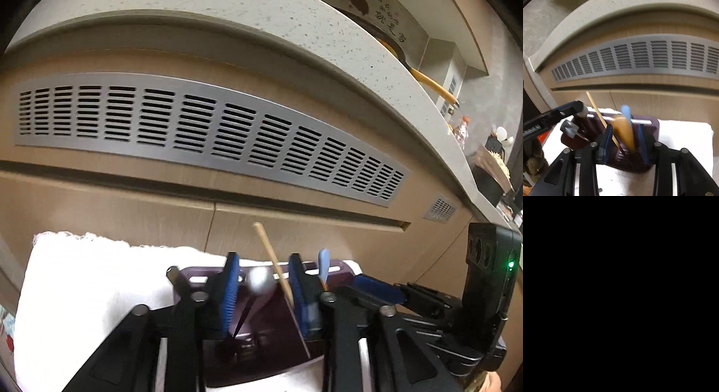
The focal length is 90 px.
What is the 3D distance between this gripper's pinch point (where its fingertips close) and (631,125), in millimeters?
25

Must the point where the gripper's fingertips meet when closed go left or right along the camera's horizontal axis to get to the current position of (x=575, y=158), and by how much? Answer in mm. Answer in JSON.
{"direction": "left", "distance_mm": 50}

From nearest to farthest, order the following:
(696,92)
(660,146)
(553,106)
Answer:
1. (660,146)
2. (696,92)
3. (553,106)

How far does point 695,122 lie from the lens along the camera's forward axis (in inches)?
7.91

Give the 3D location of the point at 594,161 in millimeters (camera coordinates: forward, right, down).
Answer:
(61, -22, 52)

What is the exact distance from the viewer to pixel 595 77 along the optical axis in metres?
0.251

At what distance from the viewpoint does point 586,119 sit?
195 mm

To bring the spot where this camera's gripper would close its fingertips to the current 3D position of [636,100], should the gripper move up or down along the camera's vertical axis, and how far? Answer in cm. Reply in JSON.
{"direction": "up", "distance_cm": 3.6}

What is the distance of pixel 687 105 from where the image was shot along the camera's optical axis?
18.8 centimetres

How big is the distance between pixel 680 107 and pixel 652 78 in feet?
0.352

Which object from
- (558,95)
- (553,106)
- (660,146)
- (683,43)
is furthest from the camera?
(553,106)

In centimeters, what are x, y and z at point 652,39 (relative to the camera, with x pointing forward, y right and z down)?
(13.6, 5.4, -10.6)

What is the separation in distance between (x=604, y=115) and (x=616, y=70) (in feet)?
0.344

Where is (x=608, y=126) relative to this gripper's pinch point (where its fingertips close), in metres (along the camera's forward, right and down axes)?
(-0.014, -0.023, -0.007)

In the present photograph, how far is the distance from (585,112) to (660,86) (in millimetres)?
188

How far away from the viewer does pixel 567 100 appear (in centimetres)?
43.8

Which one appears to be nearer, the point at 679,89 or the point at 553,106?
the point at 679,89

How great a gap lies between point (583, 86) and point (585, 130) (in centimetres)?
17.8

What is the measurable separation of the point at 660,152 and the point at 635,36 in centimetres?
17.9

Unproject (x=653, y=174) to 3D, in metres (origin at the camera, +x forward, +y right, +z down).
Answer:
(0.143, 0.069, 0.168)

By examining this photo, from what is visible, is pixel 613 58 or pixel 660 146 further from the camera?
pixel 613 58

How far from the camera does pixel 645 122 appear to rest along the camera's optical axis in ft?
0.471

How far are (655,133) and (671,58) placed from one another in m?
0.135

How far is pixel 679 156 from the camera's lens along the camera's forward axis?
0.192 feet

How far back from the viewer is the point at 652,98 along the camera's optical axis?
226 mm

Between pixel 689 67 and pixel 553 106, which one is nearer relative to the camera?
pixel 689 67

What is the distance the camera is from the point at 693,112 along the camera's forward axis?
0.191 metres
